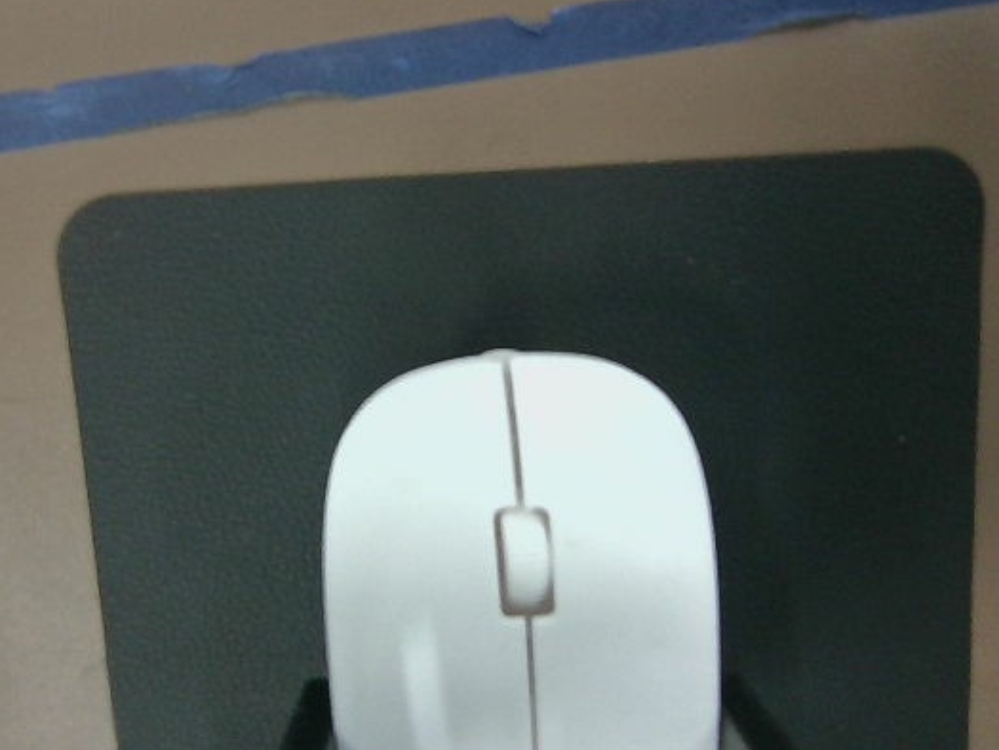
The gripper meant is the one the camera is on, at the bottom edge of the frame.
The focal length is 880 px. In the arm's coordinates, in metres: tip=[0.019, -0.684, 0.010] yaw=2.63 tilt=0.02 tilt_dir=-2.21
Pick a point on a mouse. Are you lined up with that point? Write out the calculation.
Mouse: at (522, 596)
Spot straight below the gripper: (524, 726)
Error right in the picture ~ -0.002 m
Error up in the picture ~ 0.033 m
Picture right, in the arm's axes = (cos(yaw), sin(yaw)) = (cos(2.63), sin(2.63)) = (-0.872, 0.490)
Picture up, in the arm's axes = (-sin(yaw), cos(yaw)) = (-0.490, -0.872)
Move = error right * picture right + error up * picture up = -0.002 * (-0.872, 0.490) + 0.033 * (-0.490, -0.872) = (-0.014, -0.030) m
New position = tip + move = (0.019, -0.684) + (-0.014, -0.030) = (0.005, -0.714) m
Distance to move = sqrt((-0.014)**2 + (-0.030)**2) = 0.033 m
Lined up (within 0.02 m)? 0.033 >= 0.02, so no
